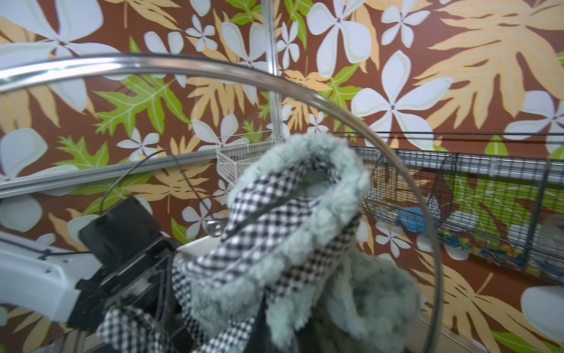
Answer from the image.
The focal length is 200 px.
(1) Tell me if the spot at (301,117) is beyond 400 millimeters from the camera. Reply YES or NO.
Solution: YES
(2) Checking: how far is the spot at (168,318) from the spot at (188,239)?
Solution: approximately 641 millimeters
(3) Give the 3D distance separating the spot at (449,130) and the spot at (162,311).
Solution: approximately 548 millimeters
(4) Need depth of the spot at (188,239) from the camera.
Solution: approximately 719 millimeters
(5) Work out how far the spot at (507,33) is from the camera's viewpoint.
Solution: approximately 325 millimeters
